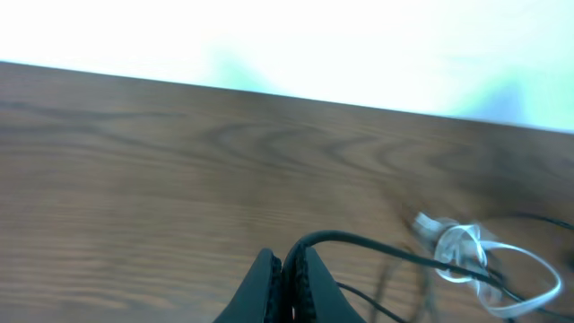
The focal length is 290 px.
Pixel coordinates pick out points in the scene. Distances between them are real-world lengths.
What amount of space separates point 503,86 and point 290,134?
0.376 metres

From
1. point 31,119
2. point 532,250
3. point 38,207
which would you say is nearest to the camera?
point 38,207

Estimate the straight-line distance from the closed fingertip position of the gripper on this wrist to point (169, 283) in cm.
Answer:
34.4

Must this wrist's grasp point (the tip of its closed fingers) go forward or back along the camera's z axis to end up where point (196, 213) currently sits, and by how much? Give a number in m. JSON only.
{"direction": "forward", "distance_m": 0.325}

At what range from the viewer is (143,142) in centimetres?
45.3

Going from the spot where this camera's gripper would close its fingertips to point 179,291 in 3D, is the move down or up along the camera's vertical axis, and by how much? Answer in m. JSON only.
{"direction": "down", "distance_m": 0.133}

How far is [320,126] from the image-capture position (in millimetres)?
520

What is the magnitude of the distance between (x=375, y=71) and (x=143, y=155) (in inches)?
15.32

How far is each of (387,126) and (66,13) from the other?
0.530 m

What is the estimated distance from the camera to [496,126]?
0.596m

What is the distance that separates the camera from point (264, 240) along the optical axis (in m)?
0.420

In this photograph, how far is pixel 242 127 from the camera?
19.40 inches

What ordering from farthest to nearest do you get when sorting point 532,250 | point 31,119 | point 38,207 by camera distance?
point 532,250 → point 31,119 → point 38,207

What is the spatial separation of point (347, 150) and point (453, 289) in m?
0.268

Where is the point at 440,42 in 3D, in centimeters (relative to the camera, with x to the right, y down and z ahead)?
(21.9, -17.3, 41.8)

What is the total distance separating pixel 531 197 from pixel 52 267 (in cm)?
76.9

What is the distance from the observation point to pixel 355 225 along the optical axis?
453mm

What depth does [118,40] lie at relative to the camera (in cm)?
43.2

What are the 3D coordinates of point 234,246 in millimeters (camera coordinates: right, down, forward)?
(-77, 118, 409)

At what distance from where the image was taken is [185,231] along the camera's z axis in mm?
407

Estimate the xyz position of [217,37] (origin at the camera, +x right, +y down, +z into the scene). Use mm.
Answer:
(-104, -181, 421)

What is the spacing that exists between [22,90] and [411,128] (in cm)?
66.3

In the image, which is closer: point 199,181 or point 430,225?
point 199,181

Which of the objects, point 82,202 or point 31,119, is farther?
point 31,119

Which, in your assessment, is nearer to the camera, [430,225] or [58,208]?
[58,208]

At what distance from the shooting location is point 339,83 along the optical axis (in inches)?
19.69

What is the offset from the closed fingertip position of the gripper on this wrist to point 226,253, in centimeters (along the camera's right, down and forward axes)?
(-8.6, 9.3, 30.9)
